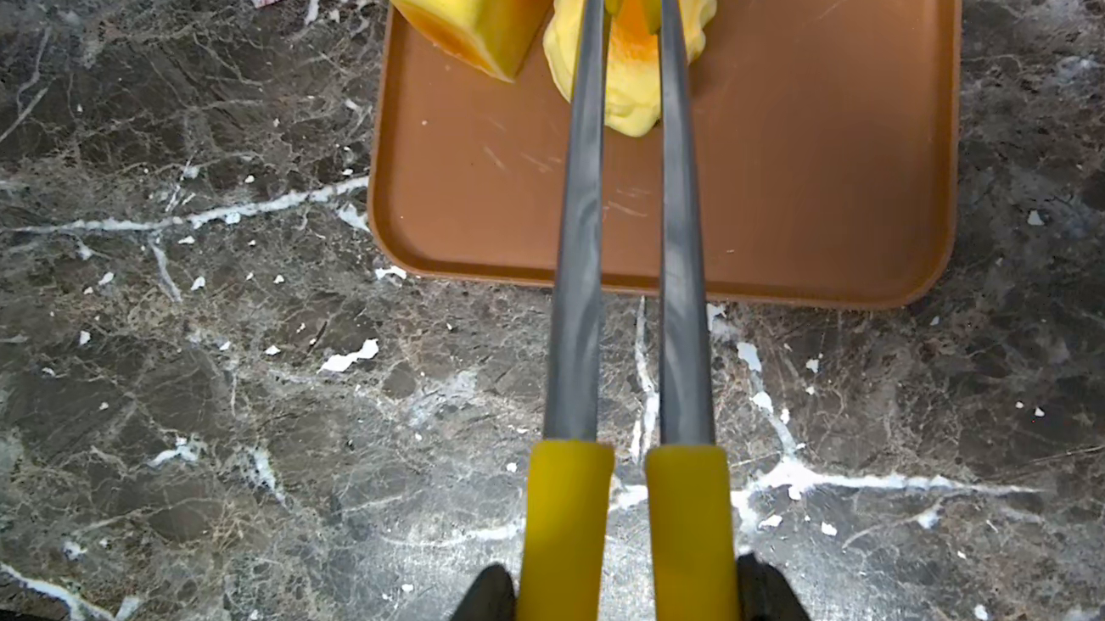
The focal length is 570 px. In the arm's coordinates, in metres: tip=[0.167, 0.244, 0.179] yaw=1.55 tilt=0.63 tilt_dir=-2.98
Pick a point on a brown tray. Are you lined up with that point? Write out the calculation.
Brown tray: at (825, 74)
Spot straight below the gripper: (625, 587)
Error right in the picture ~ 0.072 m
Error up in the picture ~ 0.158 m
Picture right, in the arm's axes = (cos(yaw), sin(yaw)) = (cos(1.55), sin(1.55)) = (0.021, 1.000)
Picture up, in the arm's axes = (-sin(yaw), cos(yaw)) = (-1.000, 0.021)
Move = error right * picture right + error up * picture up = 0.072 * (0.021, 1.000) + 0.158 * (-1.000, 0.021) = (-0.156, 0.075) m
Target = tip + move = (0.167, 0.244) + (-0.156, 0.075) = (0.011, 0.319) m
Distance to move = sqrt((-0.156)**2 + 0.075**2) = 0.173 m
Lined up (within 0.02 m)? 0.173 >= 0.02, so no
